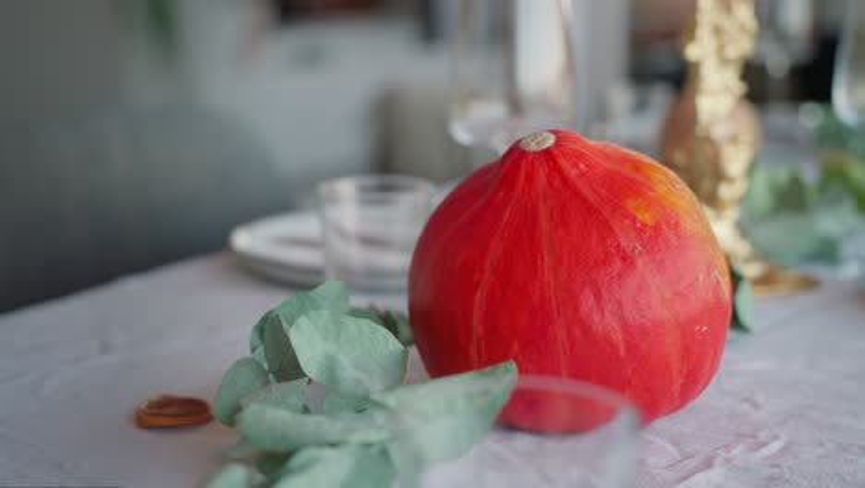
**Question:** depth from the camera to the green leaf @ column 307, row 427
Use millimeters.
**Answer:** about 767 mm

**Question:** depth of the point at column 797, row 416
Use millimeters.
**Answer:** about 907 mm

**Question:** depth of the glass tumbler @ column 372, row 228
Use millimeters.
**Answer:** about 1126 mm

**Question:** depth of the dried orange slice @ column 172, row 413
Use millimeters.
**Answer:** about 892 mm

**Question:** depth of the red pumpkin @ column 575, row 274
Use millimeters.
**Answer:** about 825 mm

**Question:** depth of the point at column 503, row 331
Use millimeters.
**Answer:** about 830 mm

